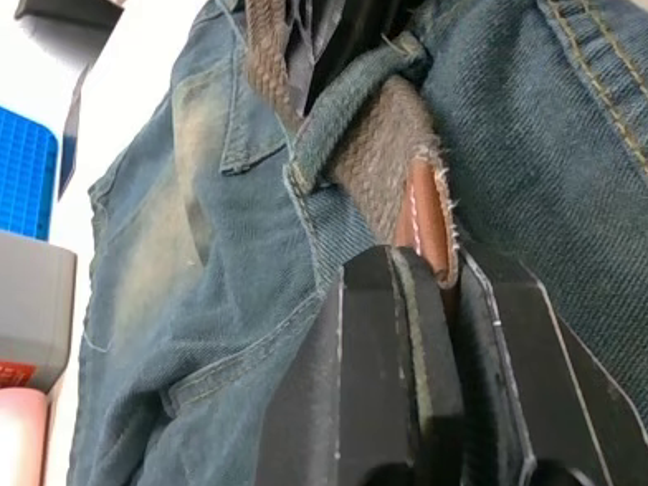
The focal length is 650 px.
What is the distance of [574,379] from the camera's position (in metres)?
0.063

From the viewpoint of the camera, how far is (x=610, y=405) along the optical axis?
2.41 inches

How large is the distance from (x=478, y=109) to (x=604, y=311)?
0.056 m

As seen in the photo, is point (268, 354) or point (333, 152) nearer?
point (333, 152)

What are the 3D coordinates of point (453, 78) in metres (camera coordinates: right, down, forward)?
(0.031, -0.039, 0.155)

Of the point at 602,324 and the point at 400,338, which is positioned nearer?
the point at 400,338

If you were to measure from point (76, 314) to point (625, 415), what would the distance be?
0.494 meters

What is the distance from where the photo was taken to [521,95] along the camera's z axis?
147mm

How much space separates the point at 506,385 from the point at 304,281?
6.77 inches

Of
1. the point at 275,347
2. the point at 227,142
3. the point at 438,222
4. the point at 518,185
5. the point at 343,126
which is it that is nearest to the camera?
the point at 438,222

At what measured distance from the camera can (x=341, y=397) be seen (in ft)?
0.200

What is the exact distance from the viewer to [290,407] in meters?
0.064

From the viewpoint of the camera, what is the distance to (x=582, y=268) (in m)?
0.124

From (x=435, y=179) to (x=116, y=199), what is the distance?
0.403 m

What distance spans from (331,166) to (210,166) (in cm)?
15.5

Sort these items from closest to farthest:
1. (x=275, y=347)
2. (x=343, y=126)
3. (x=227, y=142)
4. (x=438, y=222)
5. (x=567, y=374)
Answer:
(x=567, y=374) → (x=438, y=222) → (x=343, y=126) → (x=275, y=347) → (x=227, y=142)

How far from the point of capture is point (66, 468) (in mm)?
427

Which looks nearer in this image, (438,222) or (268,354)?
(438,222)

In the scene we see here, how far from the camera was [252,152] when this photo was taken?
299mm

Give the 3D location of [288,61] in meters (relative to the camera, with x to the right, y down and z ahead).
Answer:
(-0.011, -0.054, 0.195)

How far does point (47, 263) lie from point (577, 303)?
1.588 ft

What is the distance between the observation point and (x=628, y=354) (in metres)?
0.113

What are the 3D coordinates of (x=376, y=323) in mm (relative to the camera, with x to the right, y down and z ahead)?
(5, 8, 69)
